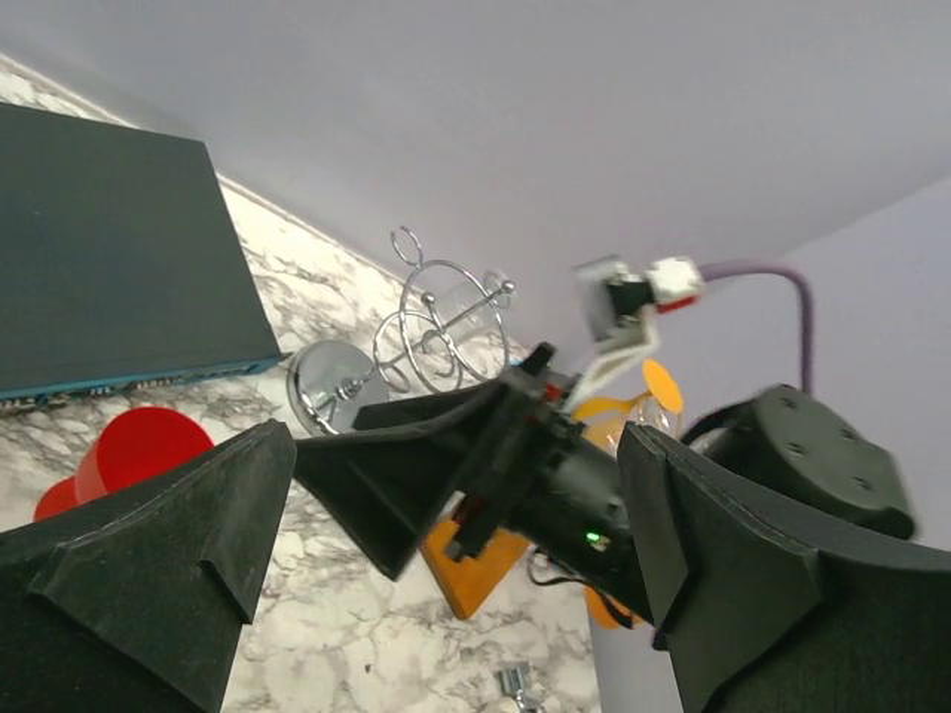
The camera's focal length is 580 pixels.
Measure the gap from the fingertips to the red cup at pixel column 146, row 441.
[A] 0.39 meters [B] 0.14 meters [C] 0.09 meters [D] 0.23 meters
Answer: A
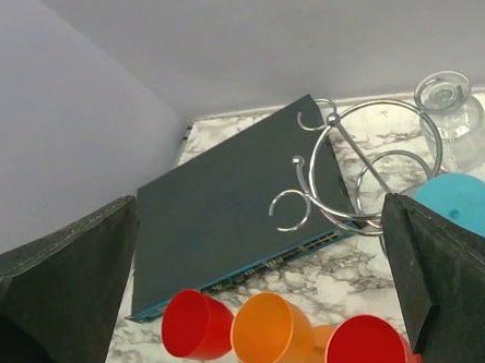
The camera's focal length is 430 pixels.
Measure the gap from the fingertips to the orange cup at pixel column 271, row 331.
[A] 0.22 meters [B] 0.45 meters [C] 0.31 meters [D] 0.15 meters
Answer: B
